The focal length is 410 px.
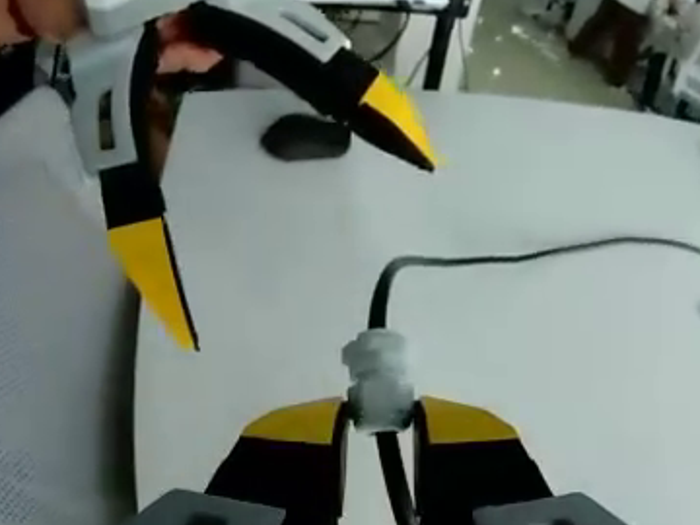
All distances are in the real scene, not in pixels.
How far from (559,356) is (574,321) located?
4.5 cm

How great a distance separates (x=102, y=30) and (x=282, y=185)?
11.71 inches

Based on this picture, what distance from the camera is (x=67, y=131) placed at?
26.6cm

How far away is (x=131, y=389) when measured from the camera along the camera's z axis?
0.289 meters

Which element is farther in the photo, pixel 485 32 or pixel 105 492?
pixel 485 32

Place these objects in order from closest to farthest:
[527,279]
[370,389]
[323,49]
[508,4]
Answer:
[370,389]
[323,49]
[527,279]
[508,4]

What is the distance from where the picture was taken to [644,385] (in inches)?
11.83

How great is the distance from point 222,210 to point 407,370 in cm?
31.4

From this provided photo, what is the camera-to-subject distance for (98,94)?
0.129 m

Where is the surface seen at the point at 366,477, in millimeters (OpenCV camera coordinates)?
(10, 144, 249)

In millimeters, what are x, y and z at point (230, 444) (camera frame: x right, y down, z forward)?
(-80, 124, 252)

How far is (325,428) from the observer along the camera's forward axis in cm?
9.4

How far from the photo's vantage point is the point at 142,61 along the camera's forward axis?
0.453 feet

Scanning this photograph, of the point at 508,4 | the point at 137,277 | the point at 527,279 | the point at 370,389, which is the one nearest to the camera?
the point at 370,389

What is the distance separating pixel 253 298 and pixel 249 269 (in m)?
0.029

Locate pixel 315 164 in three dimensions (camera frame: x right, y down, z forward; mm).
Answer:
(-38, -107, 441)

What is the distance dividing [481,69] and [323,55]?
2830 mm

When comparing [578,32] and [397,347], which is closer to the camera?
[397,347]

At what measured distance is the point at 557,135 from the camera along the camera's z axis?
0.556m

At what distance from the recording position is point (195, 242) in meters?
0.356

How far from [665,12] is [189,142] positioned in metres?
3.671

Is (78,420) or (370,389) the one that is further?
(78,420)

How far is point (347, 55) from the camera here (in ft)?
0.560
